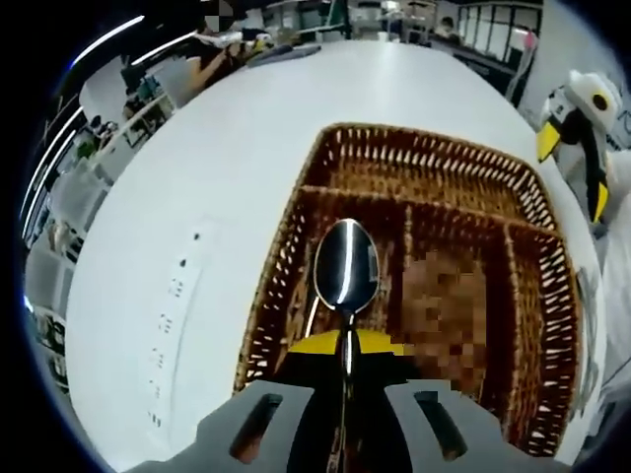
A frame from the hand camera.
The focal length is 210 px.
true distance the brown woven wicker tray near x=424, y=163 to the round white table near x=198, y=196 - 0.277 metres
depth at the round white table near x=198, y=196 - 0.223 metres
distance from camera to the brown woven wicker tray near x=424, y=163 - 0.203 metres
camera depth of the point at x=179, y=351 - 0.133 metres
distance the point at x=179, y=319 to the point at x=316, y=146 - 0.207 metres
the point at x=326, y=196 range from camera - 0.145 metres
camera-to-point at x=387, y=289 distance - 0.147 metres
the point at x=316, y=146 depth from viewpoint - 0.167 metres
